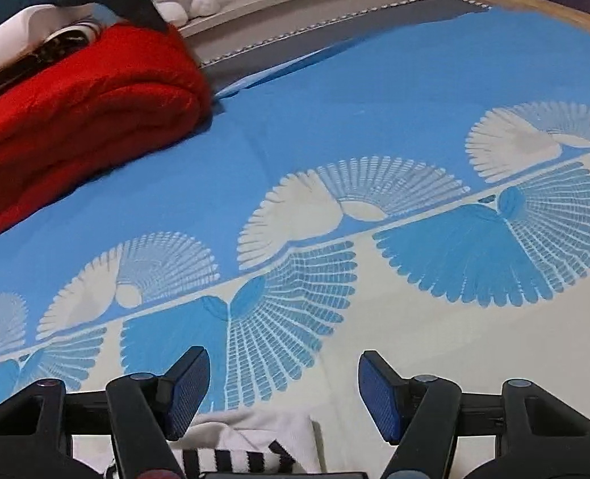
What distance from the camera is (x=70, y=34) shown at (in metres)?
0.727

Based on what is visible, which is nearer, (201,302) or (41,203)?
(201,302)

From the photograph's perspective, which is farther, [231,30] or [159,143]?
[231,30]

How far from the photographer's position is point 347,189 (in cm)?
51.2

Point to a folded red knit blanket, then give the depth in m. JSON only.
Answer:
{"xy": [85, 122], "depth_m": 0.720}

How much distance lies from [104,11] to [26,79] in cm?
24.5

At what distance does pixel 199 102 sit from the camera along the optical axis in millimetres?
800

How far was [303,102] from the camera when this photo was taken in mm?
755

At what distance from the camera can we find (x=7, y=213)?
788 millimetres

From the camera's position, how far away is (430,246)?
401 millimetres

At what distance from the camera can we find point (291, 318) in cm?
38.9

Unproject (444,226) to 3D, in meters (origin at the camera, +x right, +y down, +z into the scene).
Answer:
(0.153, -0.014, 0.415)

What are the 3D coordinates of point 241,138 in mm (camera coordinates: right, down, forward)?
(-93, -176, 720)

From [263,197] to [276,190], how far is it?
0.063 ft

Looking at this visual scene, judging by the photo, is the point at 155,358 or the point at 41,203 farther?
the point at 41,203

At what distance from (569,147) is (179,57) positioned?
72.9cm

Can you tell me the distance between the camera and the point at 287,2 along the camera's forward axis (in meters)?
1.122

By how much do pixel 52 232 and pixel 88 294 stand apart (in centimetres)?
26.3
